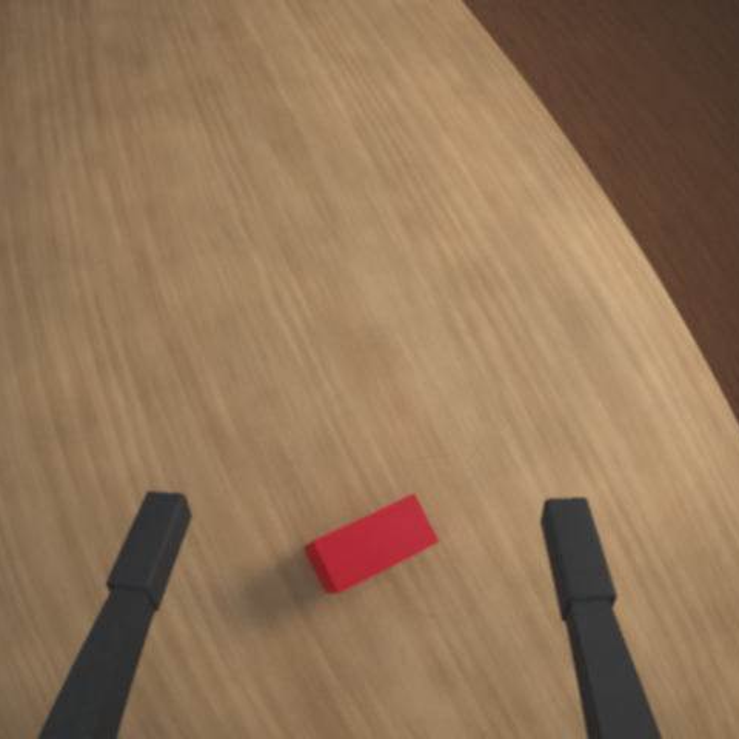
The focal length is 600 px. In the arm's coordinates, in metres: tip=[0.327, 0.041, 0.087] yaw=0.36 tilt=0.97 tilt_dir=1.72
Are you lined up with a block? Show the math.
Block: at (370, 545)
Going straight down, the gripper lands at: (318, 539)
Gap right in the picture ≈ 0.015 m
Gap up in the picture ≈ -0.002 m
Picture right, in the arm's axes = (cos(yaw), sin(yaw)) = (cos(0.36), sin(0.36)) = (0.936, 0.352)
Picture up, in the arm's axes = (-sin(yaw), cos(yaw)) = (-0.352, 0.936)
Move = gap right × picture right + gap up × picture up = 0.015 × (0.936, 0.352) + (-0.002) × (-0.352, 0.936) = (0.015, 0.003) m
Goal = tip + move = (0.327, 0.041) + (0.015, 0.003) = (0.342, 0.044) m
Length of the move = √(0.015² + 0.003²) = 0.015 m
Lined up (within 0.02 m)? 0.015 < 0.02, so yes
